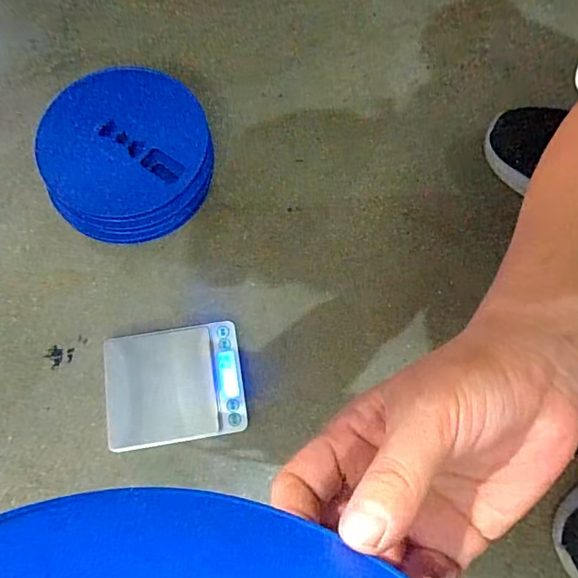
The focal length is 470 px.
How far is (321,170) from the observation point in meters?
0.520

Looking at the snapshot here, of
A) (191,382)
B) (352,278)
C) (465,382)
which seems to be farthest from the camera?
(352,278)

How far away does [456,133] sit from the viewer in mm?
532

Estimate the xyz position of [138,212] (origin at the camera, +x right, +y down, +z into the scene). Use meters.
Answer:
(-0.157, -0.080, 0.483)

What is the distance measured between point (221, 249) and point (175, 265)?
0.050m

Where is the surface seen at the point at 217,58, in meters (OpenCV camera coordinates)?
(-0.085, -0.278, 0.560)

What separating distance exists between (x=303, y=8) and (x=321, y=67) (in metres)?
0.097

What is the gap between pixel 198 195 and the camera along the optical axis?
0.493 m

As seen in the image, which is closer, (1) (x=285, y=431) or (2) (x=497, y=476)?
(2) (x=497, y=476)

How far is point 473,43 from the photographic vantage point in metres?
0.568

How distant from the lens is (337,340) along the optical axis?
1.527 ft

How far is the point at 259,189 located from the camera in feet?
1.671

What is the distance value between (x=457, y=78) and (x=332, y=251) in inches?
10.53

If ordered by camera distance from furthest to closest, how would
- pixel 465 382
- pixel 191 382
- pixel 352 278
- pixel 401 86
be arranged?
pixel 401 86
pixel 352 278
pixel 191 382
pixel 465 382

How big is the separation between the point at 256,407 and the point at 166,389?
8.6 centimetres

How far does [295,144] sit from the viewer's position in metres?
0.529

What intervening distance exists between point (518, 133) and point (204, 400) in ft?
1.409

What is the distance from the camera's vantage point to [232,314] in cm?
46.8

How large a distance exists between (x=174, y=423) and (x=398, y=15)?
0.541 meters

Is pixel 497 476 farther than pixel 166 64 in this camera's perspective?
No

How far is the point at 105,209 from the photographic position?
18.90 inches

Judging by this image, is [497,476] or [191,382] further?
[191,382]

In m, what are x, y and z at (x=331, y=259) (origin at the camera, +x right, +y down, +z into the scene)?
(0.045, -0.031, 0.491)
